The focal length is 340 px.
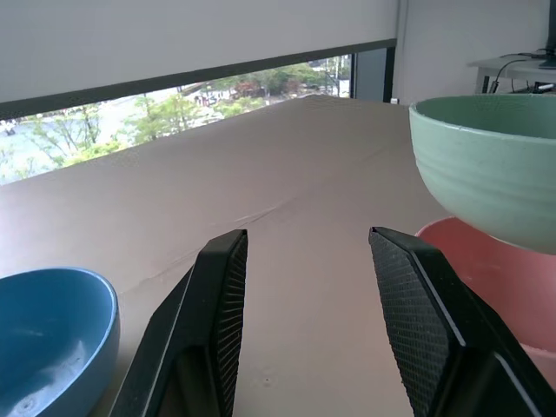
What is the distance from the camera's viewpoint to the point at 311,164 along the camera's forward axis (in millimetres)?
513

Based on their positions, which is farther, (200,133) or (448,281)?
(200,133)

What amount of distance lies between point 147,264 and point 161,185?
189 millimetres

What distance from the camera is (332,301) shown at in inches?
10.38

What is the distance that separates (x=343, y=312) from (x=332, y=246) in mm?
84

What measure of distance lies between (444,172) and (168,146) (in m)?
0.575

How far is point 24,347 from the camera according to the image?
23.2 cm

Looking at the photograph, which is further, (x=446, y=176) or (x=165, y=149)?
(x=165, y=149)

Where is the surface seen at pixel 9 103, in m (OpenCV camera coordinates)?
(-0.534, -0.211, 0.661)

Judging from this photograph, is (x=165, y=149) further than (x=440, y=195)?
Yes

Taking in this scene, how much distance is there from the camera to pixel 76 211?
1.453ft

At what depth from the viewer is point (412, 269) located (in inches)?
2.82

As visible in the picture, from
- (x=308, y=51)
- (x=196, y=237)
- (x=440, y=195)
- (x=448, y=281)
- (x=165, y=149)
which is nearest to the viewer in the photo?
(x=448, y=281)

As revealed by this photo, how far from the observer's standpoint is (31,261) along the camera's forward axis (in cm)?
34.7

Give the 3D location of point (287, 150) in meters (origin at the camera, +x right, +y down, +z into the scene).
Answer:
(0.012, -0.100, 0.576)

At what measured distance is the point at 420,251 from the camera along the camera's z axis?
0.075 meters

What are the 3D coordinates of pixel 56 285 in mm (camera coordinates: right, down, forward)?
(-162, 54, 243)

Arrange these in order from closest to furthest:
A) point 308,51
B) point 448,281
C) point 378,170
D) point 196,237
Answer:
point 448,281, point 196,237, point 378,170, point 308,51

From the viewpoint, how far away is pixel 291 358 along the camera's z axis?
0.223 m

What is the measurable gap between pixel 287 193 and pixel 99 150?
0.674 meters

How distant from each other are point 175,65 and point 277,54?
0.346m

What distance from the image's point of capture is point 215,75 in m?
0.953

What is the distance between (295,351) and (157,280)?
0.147 metres
